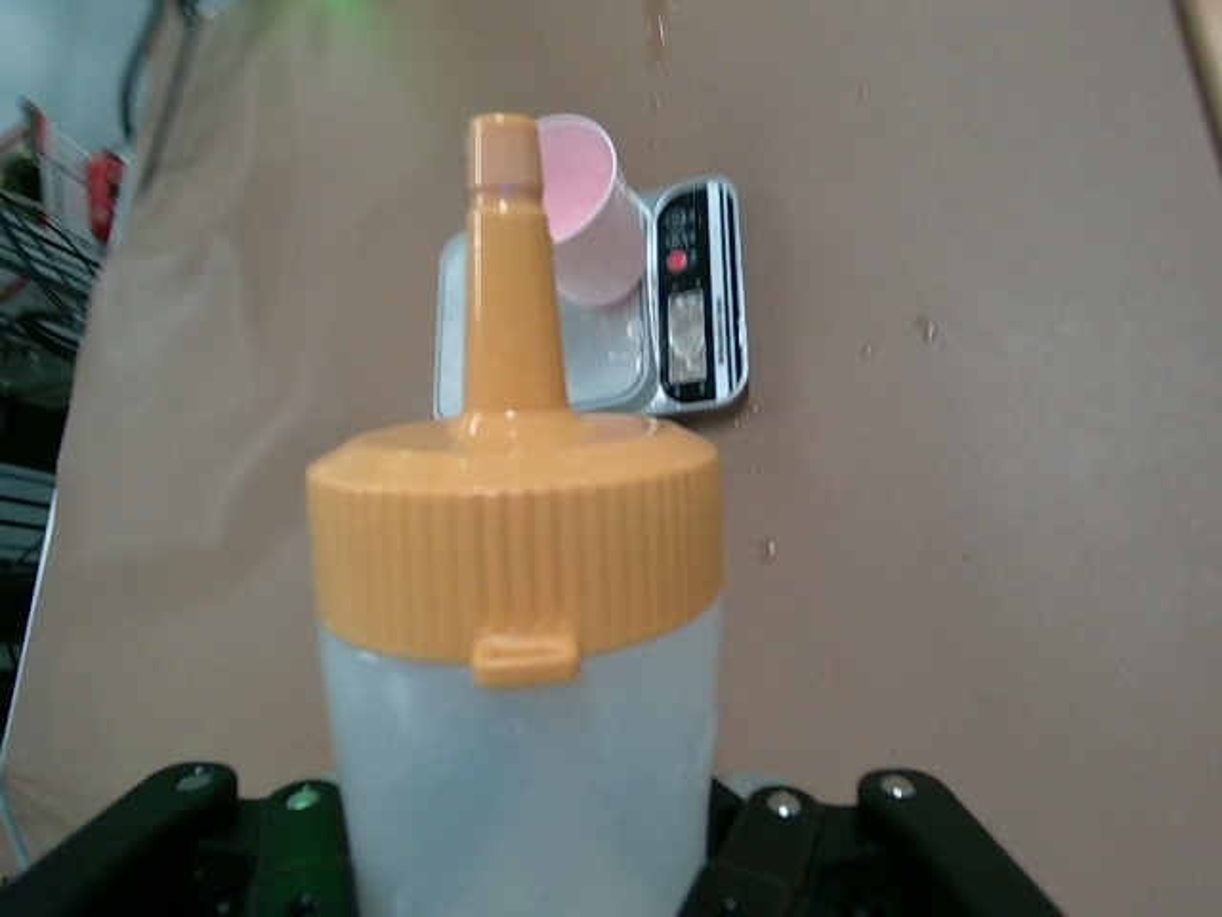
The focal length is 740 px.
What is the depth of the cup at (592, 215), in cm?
38.5
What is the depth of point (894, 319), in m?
0.402
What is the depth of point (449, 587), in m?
0.068
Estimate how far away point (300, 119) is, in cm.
66.3
